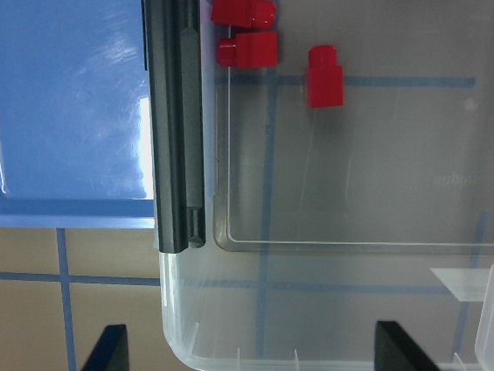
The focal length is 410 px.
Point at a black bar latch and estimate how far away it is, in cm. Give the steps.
Position in the image: (175, 115)
Endpoints: (151, 114), (201, 113)
Span in the image = √((201 - 151)² + (114 - 113)²) = 50 px
True span ≈ 3.2 cm
Depth = focal length × true span / span in the image = 410 × 3.2 / 50 = 26.2 cm
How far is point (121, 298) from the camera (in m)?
0.49
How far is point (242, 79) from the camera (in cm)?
41.6
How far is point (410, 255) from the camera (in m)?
0.46
